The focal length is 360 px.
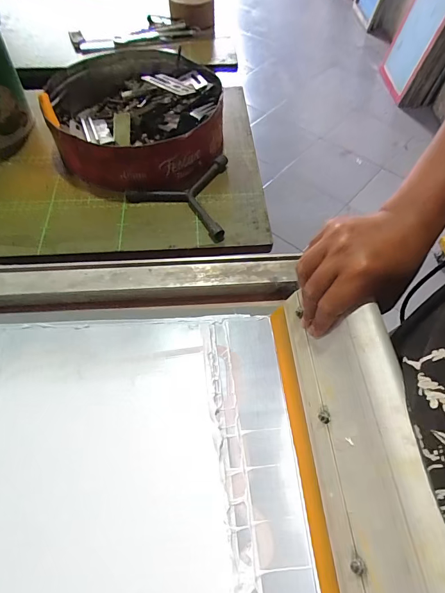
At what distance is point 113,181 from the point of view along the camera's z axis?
0.515m

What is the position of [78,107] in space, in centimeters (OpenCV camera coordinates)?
(-23.6, -31.0, 59.3)

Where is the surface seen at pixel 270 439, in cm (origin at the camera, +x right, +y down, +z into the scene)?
(4.6, 13.5, 33.9)

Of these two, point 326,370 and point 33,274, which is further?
point 33,274

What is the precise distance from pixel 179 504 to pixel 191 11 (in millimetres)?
974

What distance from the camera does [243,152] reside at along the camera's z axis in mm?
588

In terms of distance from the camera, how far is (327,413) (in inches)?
11.68

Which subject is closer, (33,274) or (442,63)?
(33,274)

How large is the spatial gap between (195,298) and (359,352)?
204mm

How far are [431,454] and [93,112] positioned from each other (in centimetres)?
67.1

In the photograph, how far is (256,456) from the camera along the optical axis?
0.331 metres

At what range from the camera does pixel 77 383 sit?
1.200 ft

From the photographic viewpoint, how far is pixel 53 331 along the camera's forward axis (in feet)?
1.292

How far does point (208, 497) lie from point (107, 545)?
8.8 cm

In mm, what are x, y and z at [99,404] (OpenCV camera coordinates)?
(-121, 106, 355)

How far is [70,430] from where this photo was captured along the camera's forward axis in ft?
1.128

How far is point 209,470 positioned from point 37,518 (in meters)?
0.149

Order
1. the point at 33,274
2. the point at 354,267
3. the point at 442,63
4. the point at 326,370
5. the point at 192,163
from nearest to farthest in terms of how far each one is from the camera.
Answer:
the point at 354,267, the point at 326,370, the point at 33,274, the point at 192,163, the point at 442,63

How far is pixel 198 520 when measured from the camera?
30.3 cm

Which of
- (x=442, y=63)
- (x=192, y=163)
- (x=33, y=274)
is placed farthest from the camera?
(x=442, y=63)

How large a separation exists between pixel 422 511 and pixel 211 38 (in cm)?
91.6

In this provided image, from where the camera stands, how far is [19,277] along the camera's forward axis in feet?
1.324

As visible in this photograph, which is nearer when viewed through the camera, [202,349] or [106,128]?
[202,349]
